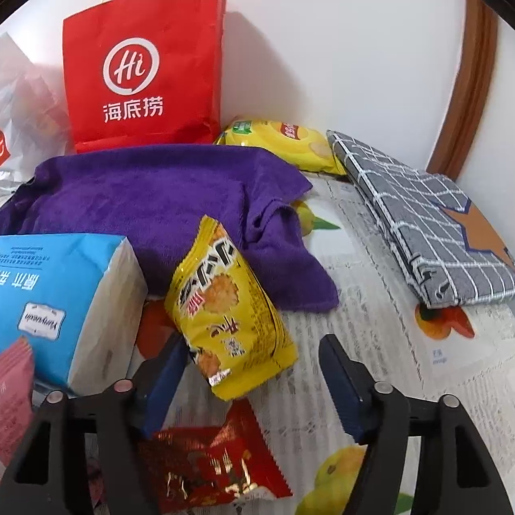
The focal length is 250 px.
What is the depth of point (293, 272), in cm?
15.8
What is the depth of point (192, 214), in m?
0.221
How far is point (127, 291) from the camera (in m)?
0.124
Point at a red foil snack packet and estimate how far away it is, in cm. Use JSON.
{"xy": [195, 466], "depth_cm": 7.7}
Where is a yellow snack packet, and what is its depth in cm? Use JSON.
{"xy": [238, 338], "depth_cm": 9.8}
